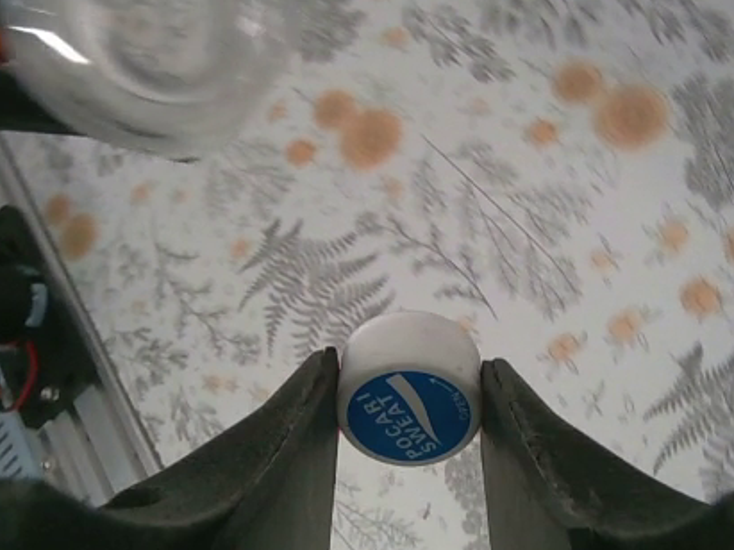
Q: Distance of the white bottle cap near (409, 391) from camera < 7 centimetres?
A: no
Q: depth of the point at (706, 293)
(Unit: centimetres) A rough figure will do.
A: approximately 36 centimetres
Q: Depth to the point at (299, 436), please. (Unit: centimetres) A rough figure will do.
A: approximately 10 centimetres
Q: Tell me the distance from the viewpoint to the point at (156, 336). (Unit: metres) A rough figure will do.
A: approximately 0.53 metres
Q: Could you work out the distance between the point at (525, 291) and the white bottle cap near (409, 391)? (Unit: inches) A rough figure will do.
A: approximately 11 inches
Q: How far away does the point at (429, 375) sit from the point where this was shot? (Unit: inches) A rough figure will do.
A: approximately 5 inches
